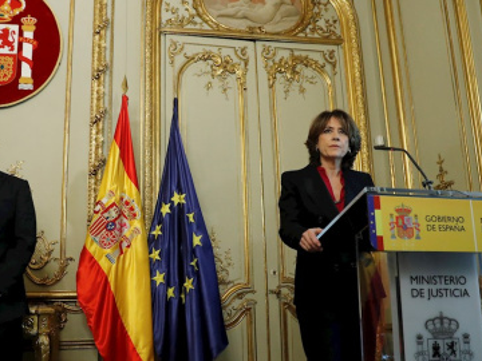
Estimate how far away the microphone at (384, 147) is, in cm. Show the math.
Edge pixels: (375, 137), (433, 183)
Physical size parallel to the image plane ≈ 31.2 cm
Size in pixels = √((433 - 375)² + (183 - 137)²) = 74 px
Focal length ≈ 540 px
Distance from the camera = focal length · physical size / size in pixels = 540 · 31.2 / 74 = 227.7 cm
